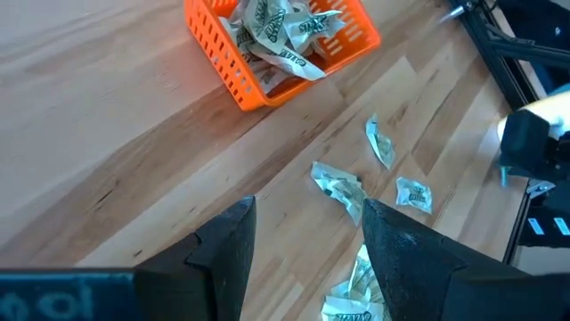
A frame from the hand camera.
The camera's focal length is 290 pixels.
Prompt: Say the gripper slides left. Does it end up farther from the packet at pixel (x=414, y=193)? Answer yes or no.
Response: Yes.

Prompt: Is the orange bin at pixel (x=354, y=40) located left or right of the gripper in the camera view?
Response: Right.

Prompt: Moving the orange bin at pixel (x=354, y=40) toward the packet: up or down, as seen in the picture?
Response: Down.

